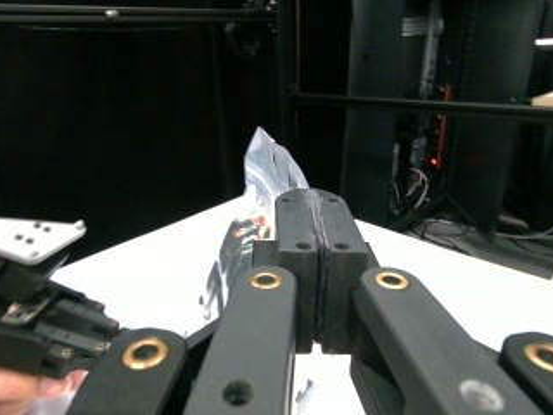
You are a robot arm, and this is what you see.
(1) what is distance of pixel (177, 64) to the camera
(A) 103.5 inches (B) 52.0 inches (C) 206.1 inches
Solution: B
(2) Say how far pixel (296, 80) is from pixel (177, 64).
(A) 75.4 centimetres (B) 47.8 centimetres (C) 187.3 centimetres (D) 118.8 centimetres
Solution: B
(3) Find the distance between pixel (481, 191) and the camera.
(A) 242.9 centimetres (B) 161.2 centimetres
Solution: B
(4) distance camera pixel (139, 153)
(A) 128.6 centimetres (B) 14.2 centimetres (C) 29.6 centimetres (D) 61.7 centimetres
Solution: A
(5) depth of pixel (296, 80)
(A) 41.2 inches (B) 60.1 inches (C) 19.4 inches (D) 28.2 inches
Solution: B
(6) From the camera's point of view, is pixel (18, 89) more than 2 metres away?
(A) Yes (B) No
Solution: B
